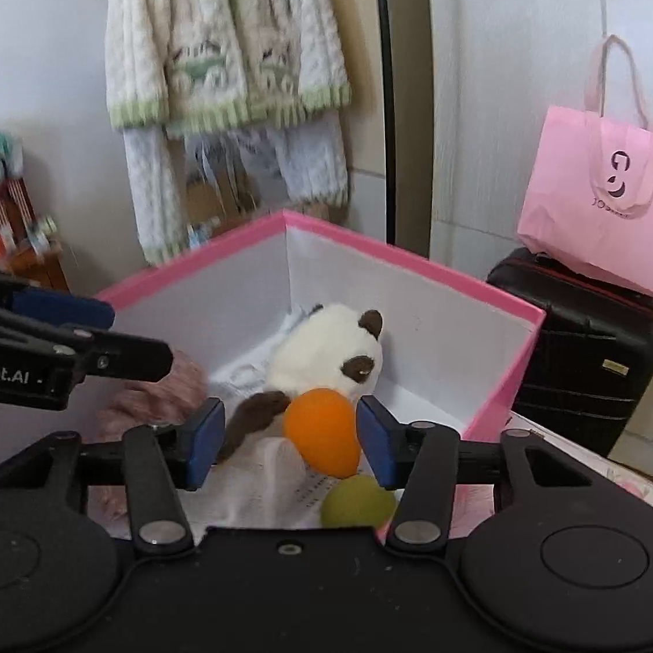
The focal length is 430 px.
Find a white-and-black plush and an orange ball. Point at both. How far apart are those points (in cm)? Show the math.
White-and-black plush: at (334, 350), depth: about 25.7 cm
Orange ball: at (318, 421), depth: about 22.3 cm
Difference in the image plane: about 3.7 cm
Depth difference = 25.7 - 22.3 = 3.4 cm
Distance = sqrt(difference in the image plane^2 + depth difference^2) = sqrt(3.7^2 + 3.4^2) = 5.0 cm
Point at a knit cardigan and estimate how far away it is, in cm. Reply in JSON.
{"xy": [222, 25], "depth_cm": 73.9}
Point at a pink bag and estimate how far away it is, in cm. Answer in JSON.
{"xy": [615, 196], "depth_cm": 52.6}
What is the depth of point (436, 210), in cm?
90.7
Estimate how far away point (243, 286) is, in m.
0.320
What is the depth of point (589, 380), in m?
0.583
